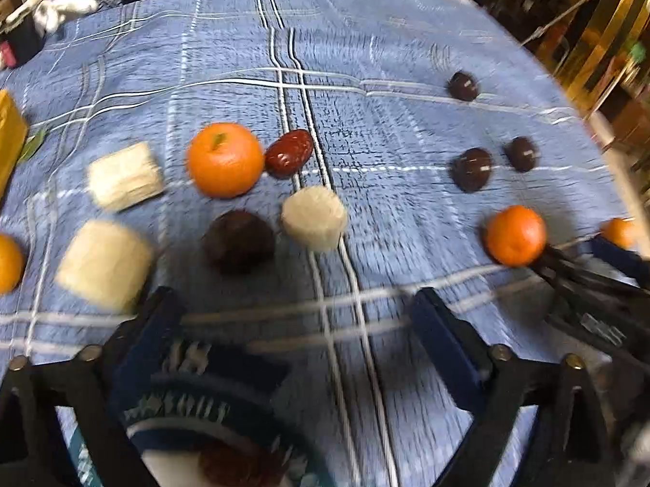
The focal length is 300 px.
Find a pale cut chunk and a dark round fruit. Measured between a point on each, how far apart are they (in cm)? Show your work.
Pale cut chunk: at (315, 218), depth ~ 12.4 cm
Dark round fruit: at (240, 240), depth ~ 11.2 cm
Offset across the image ~ 3.1 cm
Depth offset = 12.4 - 11.2 = 1.2 cm
Distance = sqrt(offset across the image**2 + depth offset**2) = sqrt(3.1**2 + 1.2**2) = 3.3 cm
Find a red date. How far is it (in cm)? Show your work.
Position in the image: (290, 154)
Opposite edges: (278, 139), (301, 168)
Span in pixels = sqrt((301 - 278)**2 + (168 - 139)**2) = 37 px
Real span ~ 1.9 cm
Distance from the camera = focal length * real span / span in pixels = 300 * 1.9 / 37 = 15.4 cm
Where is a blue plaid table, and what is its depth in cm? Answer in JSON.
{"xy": [394, 41], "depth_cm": 24.8}
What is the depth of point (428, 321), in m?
0.093
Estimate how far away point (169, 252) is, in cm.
12.4
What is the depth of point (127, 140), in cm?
15.0
